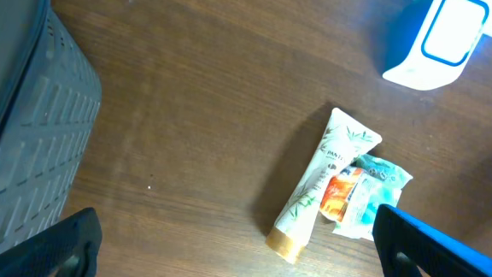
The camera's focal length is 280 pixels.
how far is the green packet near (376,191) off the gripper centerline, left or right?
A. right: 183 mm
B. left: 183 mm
A. right: 183 mm
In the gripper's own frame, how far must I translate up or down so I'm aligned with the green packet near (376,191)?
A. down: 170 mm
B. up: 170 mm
A. down: 170 mm
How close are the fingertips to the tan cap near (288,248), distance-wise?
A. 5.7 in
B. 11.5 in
B. 11.5 in
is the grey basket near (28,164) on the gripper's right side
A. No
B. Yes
A. No
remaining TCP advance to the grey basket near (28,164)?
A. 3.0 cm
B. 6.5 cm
B. 6.5 cm
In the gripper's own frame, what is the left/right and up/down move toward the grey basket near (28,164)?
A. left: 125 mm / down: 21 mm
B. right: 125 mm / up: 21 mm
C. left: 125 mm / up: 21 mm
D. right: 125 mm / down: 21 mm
A. left: 125 mm / down: 21 mm
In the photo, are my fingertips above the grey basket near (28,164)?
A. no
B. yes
A. no
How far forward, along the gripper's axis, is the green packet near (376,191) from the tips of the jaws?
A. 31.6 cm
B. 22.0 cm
B. 22.0 cm
